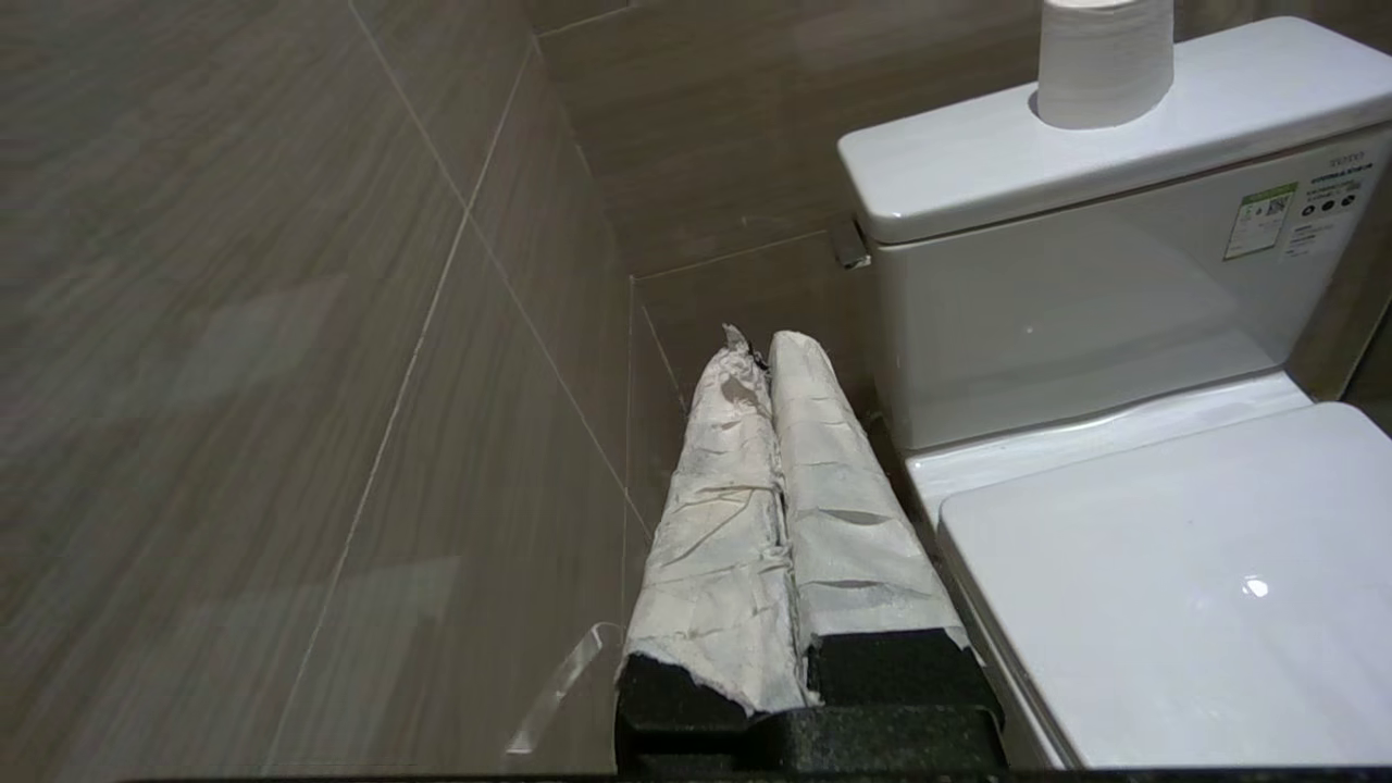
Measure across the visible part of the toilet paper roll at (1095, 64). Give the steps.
Real size ≈ 10.5 cm
Edge pixels: (1040, 64), (1172, 64)
Size in the image = 1172 − 1040 = 132 px
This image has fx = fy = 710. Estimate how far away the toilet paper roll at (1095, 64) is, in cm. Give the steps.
Distance = focal length × real size / size in the image = 710 × 10.5 / 132 = 56.5 cm
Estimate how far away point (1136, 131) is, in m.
0.57
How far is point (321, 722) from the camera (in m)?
0.23
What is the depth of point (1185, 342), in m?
0.69
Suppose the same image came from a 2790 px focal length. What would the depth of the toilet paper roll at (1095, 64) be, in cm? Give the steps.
Distance = focal length × real size / size in the image = 2790 × 10.5 / 132 = 221.9 cm
